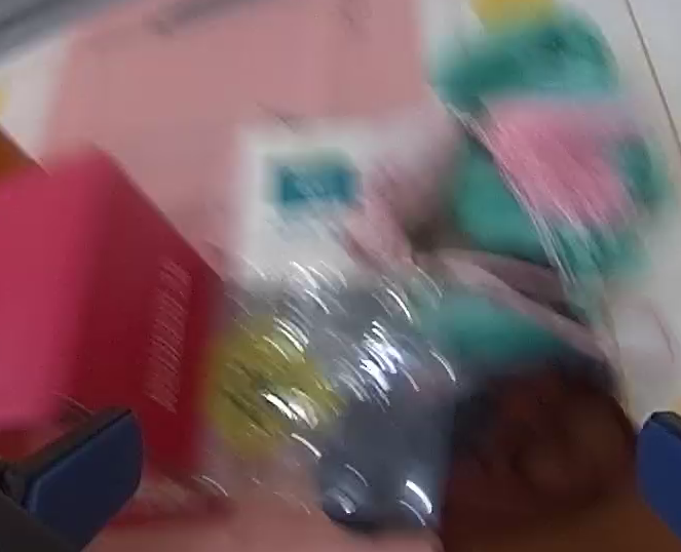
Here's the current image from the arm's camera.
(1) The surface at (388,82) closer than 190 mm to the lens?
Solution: no
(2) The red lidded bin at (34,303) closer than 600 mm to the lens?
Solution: yes
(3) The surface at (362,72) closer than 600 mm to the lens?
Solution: yes
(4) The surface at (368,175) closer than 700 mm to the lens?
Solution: yes
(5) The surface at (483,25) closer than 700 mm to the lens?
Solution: yes
